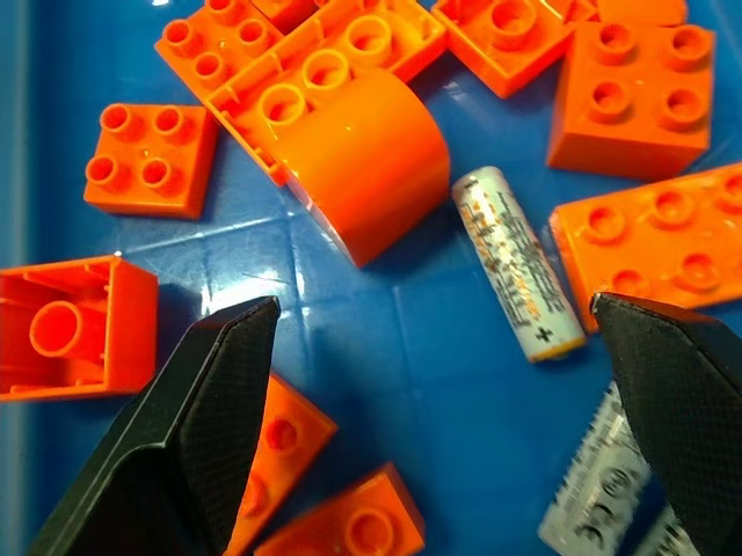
(1) For my lab report, what is the width of the battery at (539, 313)?
Solution: Somewhere near 1.5 centimeters.
(2) Could you work out the distance between the rounded orange block at (383, 178) and the orange plastic block at (78, 319)?
Solution: Around 7.6 centimeters.
